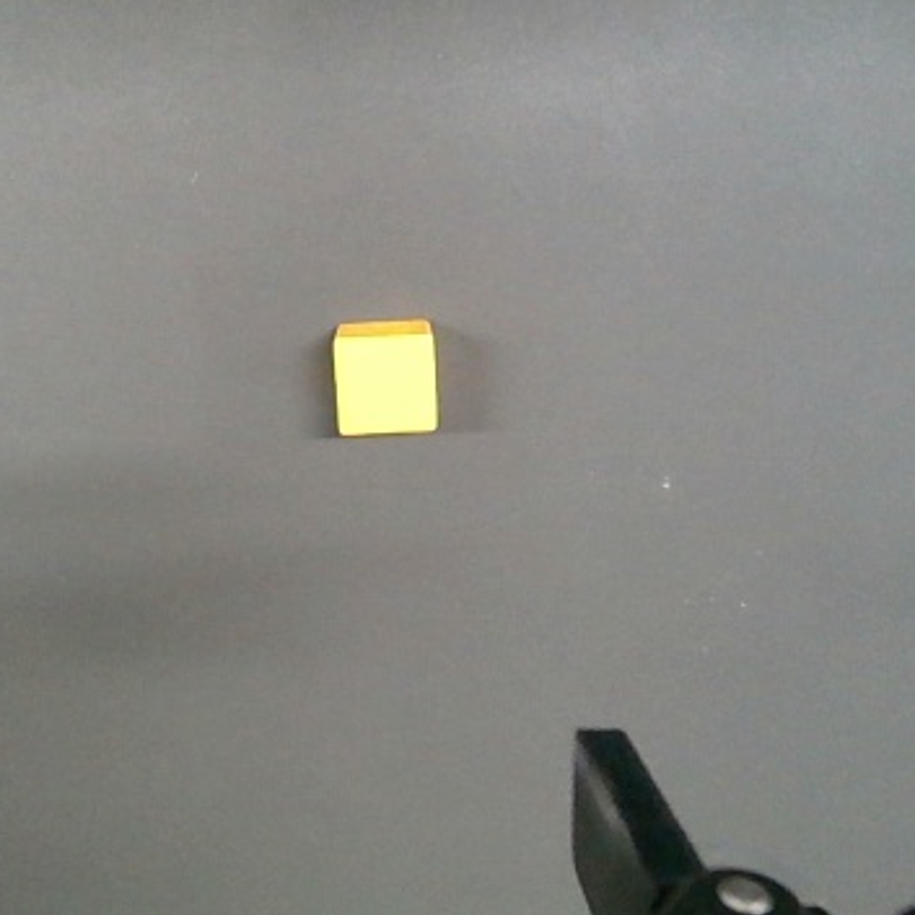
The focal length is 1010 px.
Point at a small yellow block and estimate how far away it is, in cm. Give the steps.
Pixel: (384, 356)
Edges: (383, 323), (388, 435)
Span in pixels = √((388 − 383)² + (435 − 323)²) = 112 px
Actual span ≈ 5.6 cm
Depth = focal length × actual span ÷ span in pixels = 1010 × 5.6 ÷ 112 = 50.5 cm
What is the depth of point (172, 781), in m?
0.619
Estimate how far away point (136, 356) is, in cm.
56.0
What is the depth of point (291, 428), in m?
0.565
